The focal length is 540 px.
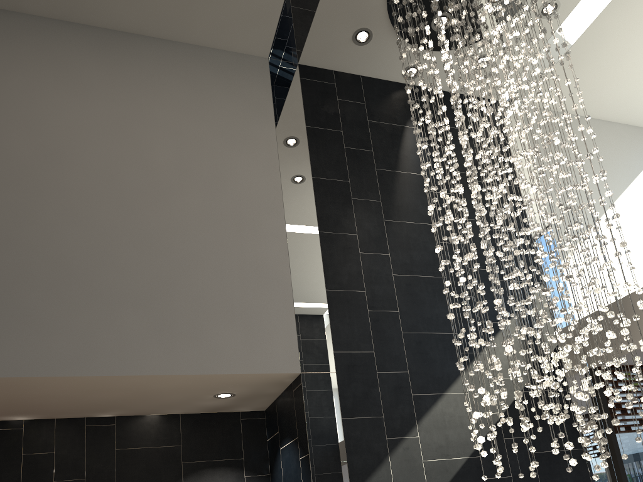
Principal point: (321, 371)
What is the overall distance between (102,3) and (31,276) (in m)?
2.45

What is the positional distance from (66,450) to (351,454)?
2545 millimetres

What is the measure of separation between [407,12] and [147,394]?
12.7 feet

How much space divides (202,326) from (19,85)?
2409mm

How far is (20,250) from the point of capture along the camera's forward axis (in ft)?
12.8

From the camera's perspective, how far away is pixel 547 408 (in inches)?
122

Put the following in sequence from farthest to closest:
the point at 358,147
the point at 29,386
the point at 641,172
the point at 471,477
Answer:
the point at 641,172 → the point at 358,147 → the point at 471,477 → the point at 29,386

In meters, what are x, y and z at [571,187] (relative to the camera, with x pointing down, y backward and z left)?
(-1.28, -3.77, -1.74)

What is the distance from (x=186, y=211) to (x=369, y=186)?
1.75 m

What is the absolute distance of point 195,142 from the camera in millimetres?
4621

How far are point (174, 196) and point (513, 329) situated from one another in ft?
10.7

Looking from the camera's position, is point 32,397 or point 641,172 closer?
point 32,397

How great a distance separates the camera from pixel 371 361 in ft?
14.9

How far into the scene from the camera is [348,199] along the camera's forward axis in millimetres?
4959

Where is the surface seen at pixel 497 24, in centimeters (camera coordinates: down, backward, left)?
(-299, -466, -152)

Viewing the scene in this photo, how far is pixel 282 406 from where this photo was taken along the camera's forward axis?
4829 millimetres

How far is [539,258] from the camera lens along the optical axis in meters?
3.30

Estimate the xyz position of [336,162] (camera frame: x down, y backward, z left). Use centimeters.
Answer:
(-194, -504, -14)

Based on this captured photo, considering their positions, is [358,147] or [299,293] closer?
[299,293]

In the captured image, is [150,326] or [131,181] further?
[131,181]

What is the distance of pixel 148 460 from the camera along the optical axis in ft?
16.3

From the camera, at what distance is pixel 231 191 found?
4.59 meters

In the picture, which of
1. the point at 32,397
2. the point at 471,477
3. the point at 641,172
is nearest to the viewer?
the point at 32,397
